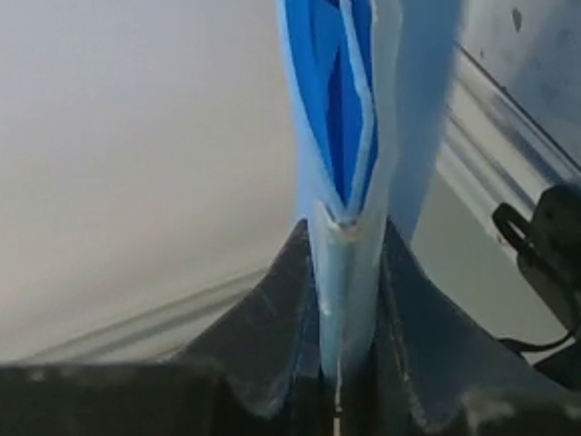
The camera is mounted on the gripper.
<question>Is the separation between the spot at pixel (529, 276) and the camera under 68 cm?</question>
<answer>yes</answer>
